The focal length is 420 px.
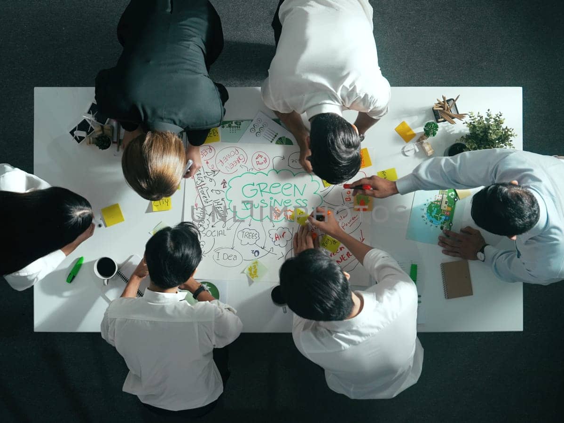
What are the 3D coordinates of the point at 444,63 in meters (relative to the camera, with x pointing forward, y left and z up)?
(2.39, -0.95, 0.86)

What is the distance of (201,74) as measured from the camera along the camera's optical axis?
1.67 meters

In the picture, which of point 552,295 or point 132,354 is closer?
point 132,354

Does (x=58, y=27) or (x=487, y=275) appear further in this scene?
(x=58, y=27)

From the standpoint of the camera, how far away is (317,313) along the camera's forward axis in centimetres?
129

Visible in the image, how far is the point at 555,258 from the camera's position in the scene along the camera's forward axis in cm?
153

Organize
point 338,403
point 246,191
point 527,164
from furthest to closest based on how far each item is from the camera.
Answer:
point 338,403 → point 246,191 → point 527,164

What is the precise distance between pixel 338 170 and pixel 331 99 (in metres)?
0.27

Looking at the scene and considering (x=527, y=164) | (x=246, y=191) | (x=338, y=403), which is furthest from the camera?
(x=338, y=403)

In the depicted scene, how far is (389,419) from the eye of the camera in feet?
7.56

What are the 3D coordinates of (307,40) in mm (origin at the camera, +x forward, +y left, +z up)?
(1521, -95, 627)

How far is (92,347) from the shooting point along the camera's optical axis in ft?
7.70

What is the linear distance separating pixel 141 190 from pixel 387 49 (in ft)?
5.47

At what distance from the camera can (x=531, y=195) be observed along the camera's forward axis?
1404 millimetres

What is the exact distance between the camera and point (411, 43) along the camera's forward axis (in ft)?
7.83

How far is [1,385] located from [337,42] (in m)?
2.52

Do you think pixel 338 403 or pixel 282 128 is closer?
pixel 282 128

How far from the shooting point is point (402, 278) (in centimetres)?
153

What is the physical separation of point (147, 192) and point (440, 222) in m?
1.20

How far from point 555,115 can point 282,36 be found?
1763 mm

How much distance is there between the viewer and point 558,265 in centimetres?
155

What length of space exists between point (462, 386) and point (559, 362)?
57 cm

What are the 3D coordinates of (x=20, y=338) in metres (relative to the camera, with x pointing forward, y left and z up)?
(2.38, 1.46, -0.71)
